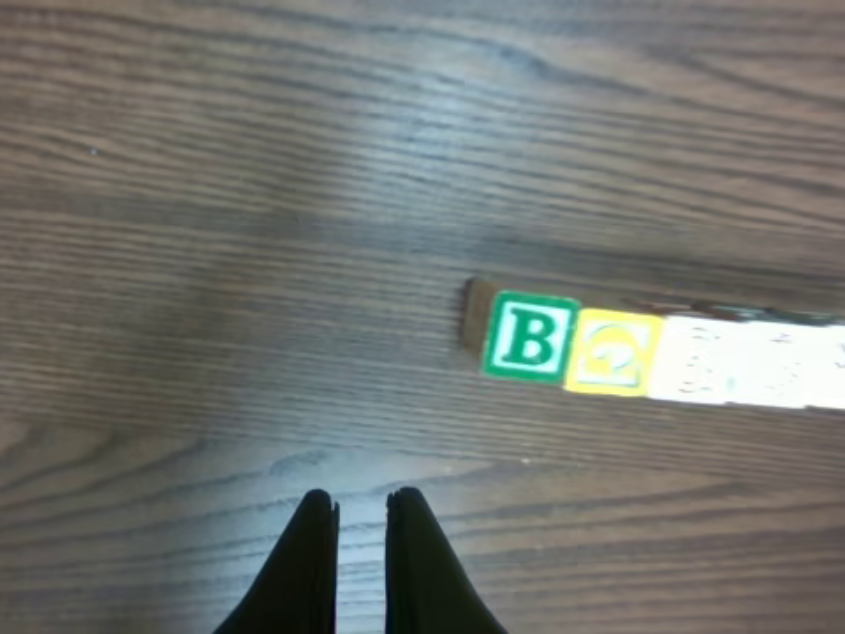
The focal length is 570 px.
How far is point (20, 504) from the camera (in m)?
0.23
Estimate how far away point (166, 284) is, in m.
0.21
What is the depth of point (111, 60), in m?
0.19
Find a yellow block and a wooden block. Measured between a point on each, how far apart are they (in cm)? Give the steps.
Yellow block: pixel (617, 337), depth ≈ 19.4 cm
Wooden block: pixel (694, 360), depth ≈ 19.6 cm
Difference in the image plane ≈ 3.0 cm
Depth difference = 19.6 - 19.4 = 0.2 cm
Distance = √(difference in the image plane² + depth difference²) = √(3.0² + 0.2²) = 3.0 cm
